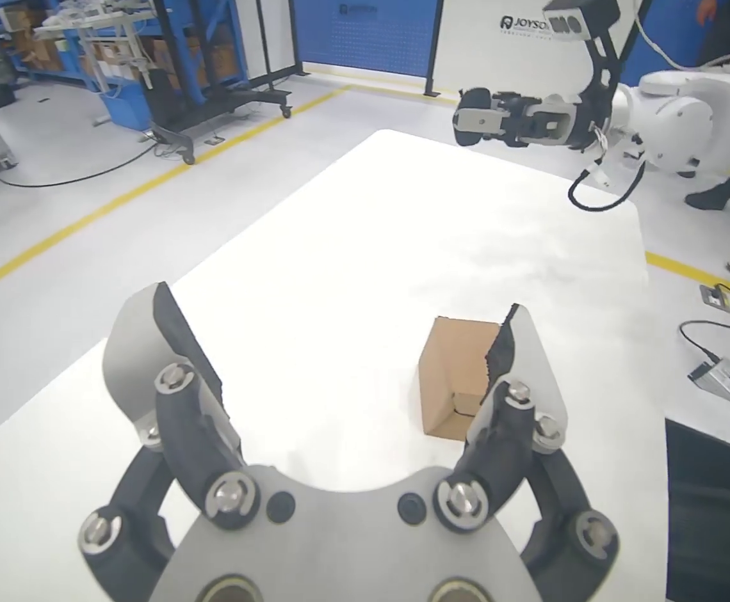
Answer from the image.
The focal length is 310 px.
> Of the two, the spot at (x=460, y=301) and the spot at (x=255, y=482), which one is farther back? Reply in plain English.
For the spot at (x=460, y=301) versus the spot at (x=255, y=482), the deeper object is the spot at (x=460, y=301).
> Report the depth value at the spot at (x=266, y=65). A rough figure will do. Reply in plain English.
The camera is separated from the spot at (x=266, y=65) by 9 feet.
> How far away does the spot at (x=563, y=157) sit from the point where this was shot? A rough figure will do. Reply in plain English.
The z-distance from the camera to the spot at (x=563, y=157) is 7 feet.
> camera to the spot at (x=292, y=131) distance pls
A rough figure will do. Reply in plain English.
The spot at (x=292, y=131) appears at a camera distance of 7 feet.
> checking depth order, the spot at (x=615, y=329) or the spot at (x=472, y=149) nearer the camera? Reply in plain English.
From the camera's viewpoint, the closer of the spot at (x=615, y=329) and the spot at (x=472, y=149) is the spot at (x=615, y=329).
